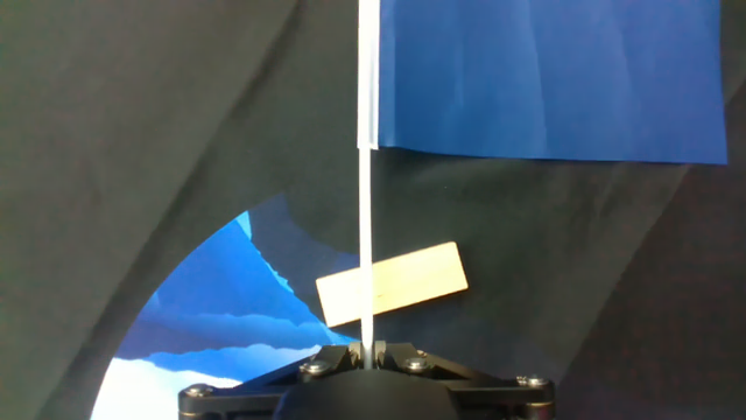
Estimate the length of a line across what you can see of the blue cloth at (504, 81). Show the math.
Physical size ≈ 18.7 cm
Opposite edges: (381, 81), (720, 81)
Size in the image = 720 - 381 = 339 px
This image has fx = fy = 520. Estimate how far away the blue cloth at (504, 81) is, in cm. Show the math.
Depth = focal length * physical size / size in the image = 520 * 18.7 / 339 = 28.7 cm
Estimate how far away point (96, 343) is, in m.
0.272
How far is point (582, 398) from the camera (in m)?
0.278
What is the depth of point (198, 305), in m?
0.275
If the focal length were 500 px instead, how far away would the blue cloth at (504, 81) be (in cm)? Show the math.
Depth = focal length * physical size / size in the image = 500 * 18.7 / 339 = 27.6 cm
